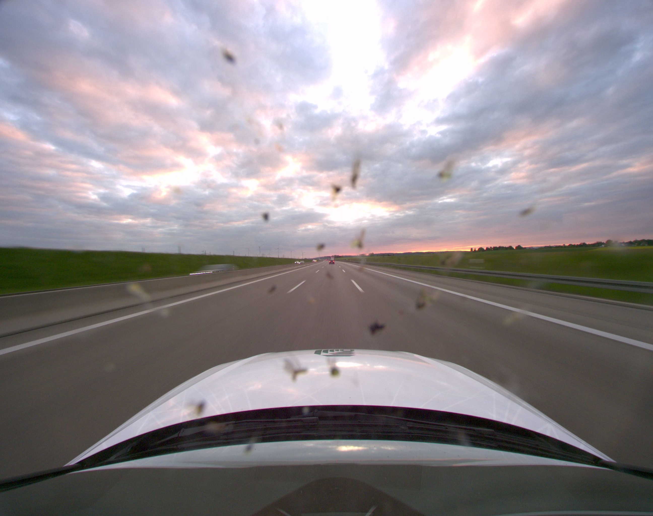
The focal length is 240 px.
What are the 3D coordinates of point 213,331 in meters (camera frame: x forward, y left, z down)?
(5.38, 2.59, 1.64)

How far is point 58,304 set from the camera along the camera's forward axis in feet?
20.7

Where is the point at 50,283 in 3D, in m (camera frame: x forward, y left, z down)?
(24.24, 27.82, 2.61)

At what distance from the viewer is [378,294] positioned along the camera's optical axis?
10.5 metres

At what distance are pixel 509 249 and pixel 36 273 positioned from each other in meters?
42.6

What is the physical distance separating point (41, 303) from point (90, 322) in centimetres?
104

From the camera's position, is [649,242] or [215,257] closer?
[649,242]

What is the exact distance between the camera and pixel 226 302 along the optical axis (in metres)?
9.25

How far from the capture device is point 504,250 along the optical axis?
708 inches

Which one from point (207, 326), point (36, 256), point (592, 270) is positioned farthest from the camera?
point (36, 256)

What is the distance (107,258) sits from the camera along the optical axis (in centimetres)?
3497

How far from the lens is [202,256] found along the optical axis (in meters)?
62.6

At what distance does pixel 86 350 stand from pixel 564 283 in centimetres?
1397

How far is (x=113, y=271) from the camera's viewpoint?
32.5 m

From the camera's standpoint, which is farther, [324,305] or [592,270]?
[592,270]

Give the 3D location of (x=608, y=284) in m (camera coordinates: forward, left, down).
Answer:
(7.72, -8.75, 0.88)

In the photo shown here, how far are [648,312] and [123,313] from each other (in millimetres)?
14767

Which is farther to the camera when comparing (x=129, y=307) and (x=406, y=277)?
(x=406, y=277)

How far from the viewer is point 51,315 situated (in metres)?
6.06

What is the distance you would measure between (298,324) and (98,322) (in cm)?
525

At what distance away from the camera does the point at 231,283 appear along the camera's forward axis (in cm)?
1641

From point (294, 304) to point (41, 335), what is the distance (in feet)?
19.3

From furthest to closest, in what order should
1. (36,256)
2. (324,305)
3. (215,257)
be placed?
(215,257) > (36,256) > (324,305)
